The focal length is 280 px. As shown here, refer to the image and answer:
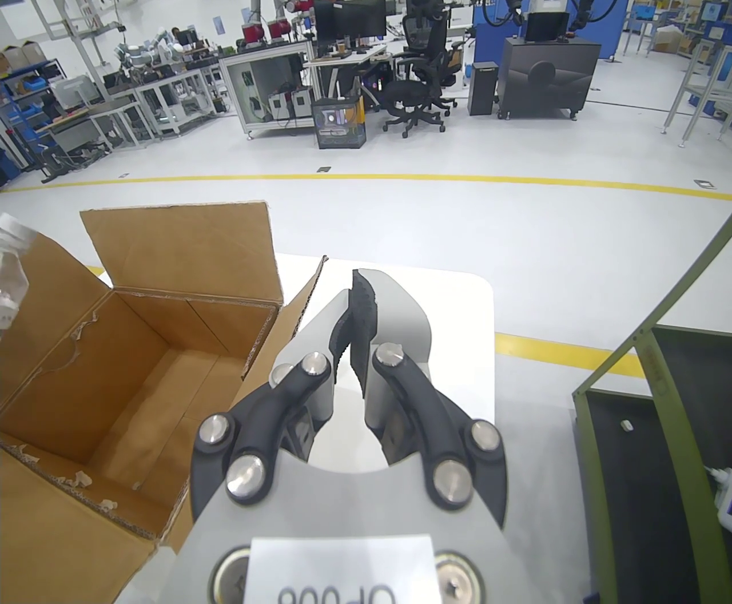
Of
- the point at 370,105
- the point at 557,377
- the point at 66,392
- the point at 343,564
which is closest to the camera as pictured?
the point at 343,564

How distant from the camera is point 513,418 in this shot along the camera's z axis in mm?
936

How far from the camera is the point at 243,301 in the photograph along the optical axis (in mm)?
356

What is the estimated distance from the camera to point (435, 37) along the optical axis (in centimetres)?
254.1

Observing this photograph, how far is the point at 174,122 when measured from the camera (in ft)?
13.478

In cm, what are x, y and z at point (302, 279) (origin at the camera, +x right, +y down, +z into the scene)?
(-10.9, -3.2, 60.4)

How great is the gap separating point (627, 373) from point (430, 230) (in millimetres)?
1168

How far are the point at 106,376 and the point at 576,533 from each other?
3.959 ft

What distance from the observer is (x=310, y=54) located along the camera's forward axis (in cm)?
272.6

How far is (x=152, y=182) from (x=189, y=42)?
3.051 m

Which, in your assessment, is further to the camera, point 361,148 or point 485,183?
point 361,148

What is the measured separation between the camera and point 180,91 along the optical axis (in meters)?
4.198

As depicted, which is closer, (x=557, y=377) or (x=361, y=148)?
(x=557, y=377)

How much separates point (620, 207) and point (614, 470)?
1768 millimetres

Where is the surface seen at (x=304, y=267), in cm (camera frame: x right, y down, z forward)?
(-11.0, -6.3, 63.1)

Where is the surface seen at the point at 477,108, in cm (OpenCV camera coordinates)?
(147.0, -218.3, 304.6)

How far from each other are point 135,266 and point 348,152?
9.044 feet

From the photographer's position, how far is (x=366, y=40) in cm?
327.5

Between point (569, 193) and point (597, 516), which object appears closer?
point (597, 516)

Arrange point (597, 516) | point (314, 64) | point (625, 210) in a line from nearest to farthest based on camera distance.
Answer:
1. point (597, 516)
2. point (625, 210)
3. point (314, 64)

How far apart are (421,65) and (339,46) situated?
96.4 cm

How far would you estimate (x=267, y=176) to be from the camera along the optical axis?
2594 mm

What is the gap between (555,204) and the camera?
1738 millimetres
